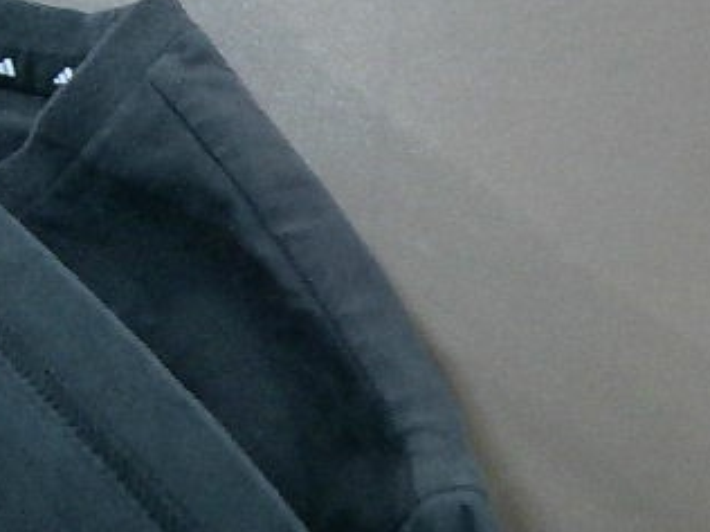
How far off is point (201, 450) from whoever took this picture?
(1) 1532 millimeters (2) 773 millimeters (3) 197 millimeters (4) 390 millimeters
(3)
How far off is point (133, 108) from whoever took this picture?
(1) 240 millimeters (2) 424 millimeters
(1)
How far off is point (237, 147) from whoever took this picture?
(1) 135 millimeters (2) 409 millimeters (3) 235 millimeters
(3)
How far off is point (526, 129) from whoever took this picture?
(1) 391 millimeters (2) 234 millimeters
(2)
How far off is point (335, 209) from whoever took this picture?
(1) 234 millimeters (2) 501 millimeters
(1)
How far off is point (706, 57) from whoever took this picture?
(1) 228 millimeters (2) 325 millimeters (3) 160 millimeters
(1)
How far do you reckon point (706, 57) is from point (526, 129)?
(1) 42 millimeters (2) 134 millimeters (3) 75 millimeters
(1)
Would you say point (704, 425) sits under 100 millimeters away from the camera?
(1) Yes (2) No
(2)
